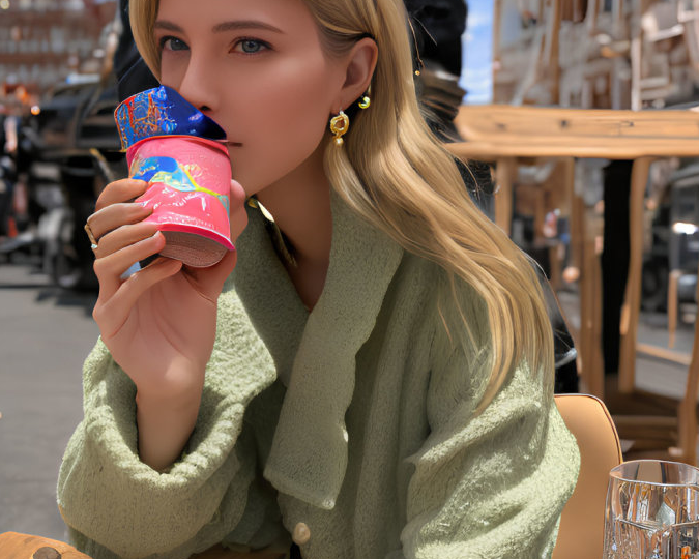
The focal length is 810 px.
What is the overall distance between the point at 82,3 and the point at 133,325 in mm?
8912

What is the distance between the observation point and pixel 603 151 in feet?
8.08

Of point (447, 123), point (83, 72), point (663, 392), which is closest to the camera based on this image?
point (447, 123)

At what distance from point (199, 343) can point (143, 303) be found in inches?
2.7

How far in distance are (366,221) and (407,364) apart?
0.16 m

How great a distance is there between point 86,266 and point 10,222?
128 centimetres

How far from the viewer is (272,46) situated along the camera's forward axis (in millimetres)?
825

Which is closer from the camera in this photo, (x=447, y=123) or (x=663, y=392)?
(x=447, y=123)

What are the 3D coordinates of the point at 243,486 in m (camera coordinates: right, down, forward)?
(-0.12, 0.24, 0.93)

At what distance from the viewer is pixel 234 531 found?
3.07 ft

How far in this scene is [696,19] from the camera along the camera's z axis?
19.1 feet

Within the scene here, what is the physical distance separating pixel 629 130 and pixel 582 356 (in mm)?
942

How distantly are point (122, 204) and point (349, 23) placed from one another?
0.35m

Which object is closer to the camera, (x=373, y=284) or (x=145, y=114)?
(x=145, y=114)

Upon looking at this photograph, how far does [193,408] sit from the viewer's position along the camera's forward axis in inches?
32.9

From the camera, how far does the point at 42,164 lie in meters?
6.79

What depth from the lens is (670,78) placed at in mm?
5772

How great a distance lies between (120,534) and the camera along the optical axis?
0.80 meters

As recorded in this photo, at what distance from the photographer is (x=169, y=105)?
2.40ft

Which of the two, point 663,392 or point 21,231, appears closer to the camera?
point 663,392

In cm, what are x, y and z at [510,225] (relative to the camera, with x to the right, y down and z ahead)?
(50, -17, 259)

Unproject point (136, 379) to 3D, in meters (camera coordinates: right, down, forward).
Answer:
(-0.21, 0.10, 0.79)

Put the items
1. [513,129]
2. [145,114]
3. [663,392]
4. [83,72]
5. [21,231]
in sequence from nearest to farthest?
[145,114] < [513,129] < [663,392] < [83,72] < [21,231]
